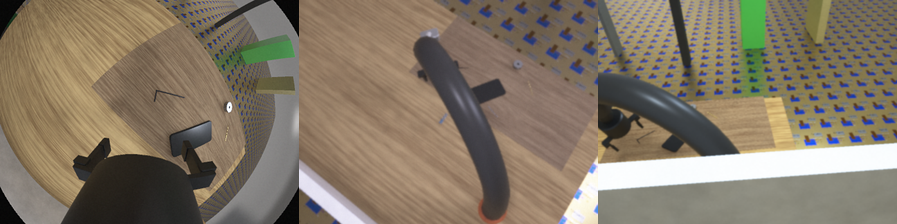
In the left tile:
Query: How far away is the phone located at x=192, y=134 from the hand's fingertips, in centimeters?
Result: 18.2 centimeters.
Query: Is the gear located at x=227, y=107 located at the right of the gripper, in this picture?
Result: Yes.
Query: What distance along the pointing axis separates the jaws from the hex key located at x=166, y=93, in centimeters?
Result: 12.8 centimeters.
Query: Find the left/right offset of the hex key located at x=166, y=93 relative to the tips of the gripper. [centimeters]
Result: 4.2 centimeters to the right.
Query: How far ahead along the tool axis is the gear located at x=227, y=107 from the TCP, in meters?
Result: 0.169 meters.
